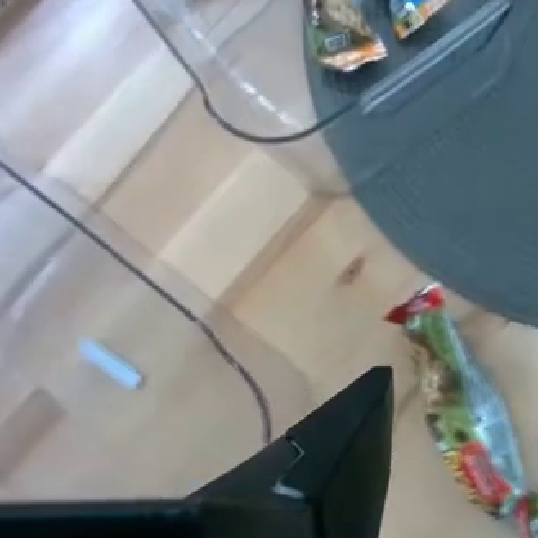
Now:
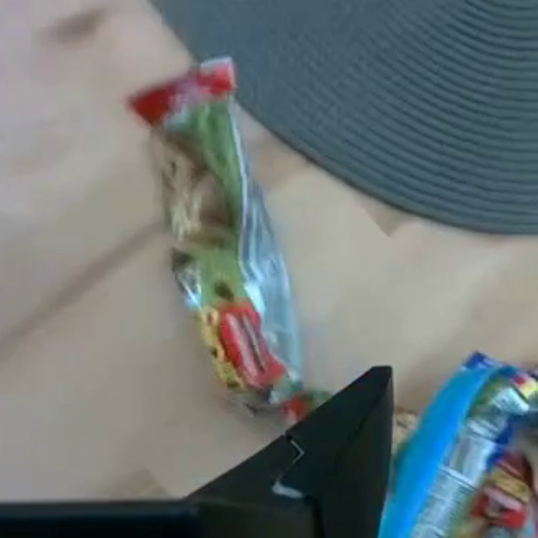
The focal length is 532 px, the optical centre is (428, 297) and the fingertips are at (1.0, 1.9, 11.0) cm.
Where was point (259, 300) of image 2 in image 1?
[485, 436]
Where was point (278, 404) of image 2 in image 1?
[508, 512]
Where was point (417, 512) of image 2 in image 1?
out of view
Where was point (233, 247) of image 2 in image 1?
[461, 403]
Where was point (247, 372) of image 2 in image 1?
[484, 494]
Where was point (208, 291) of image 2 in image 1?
[451, 438]
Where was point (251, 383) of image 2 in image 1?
[487, 501]
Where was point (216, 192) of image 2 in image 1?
[445, 371]
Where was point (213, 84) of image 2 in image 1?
[431, 300]
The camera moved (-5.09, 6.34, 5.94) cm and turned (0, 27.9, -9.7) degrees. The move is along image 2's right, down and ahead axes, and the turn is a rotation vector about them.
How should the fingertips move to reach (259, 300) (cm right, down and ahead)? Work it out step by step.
Match in image 1: (485, 436)
Lens distortion: small
Corrected for the turn = (485, 436) rotated by (0, -27.9, 9.7) degrees = (189, 432)
Shift in y = 432 - 300 = 132 px
Pixels from centre = 432 - 297 = 135 px
Depth = (focal length * move down - pixels from centre * move ahead) / shift = (532 * 6.34 - 135 * 5.94) / 132 = (3372.88 - 801.9) / 132 = 2570.98 / 132 = 19.5 cm
Right of the camera = (x - centre x) * depth / focal length = (259 - 428) * 19.5 / 532 = -6.2 cm
Down from the camera = (y - centre y) * depth / focal length = (300 - 297) * 19.5 / 532 = 0.1 cm
Offset = (right, down, depth) - fingertips = (-6.2, 0.1, 19.5) - (1.0, 1.9, 11.0) = (-7.2, -1.8, 8.5) cm
Would the fingertips close on that exact spot? no
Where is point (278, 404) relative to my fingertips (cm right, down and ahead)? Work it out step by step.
Match in image 1: (508, 512)
Lens distortion: small
Corrected for the turn = (508, 512) rotated by (0, -27.9, 9.7) degrees = (201, 514)
Shift in y = 514 - 404 = 110 px
Pixels from centre = 514 - 297 = 217 px
Depth = (focal length * move down - pixels from centre * move ahead) / shift = (532 * 6.34 - 217 * 5.94) / 110 = (3372.88 - 1288.98) / 110 = 2083.9 / 110 = 18.9 cm
Right of the camera = (x - centre x) * depth / focal length = (278 - 428) * 18.9 / 532 = -5.3 cm
Down from the camera = (y - centre y) * depth / focal length = (404 - 297) * 18.9 / 532 = 3.8 cm
Offset = (right, down, depth) - fingertips = (-5.3, 3.8, 18.9) - (1.0, 1.9, 11.0) = (-6.3, 1.9, 7.9) cm
Would the fingertips close on that exact spot? no
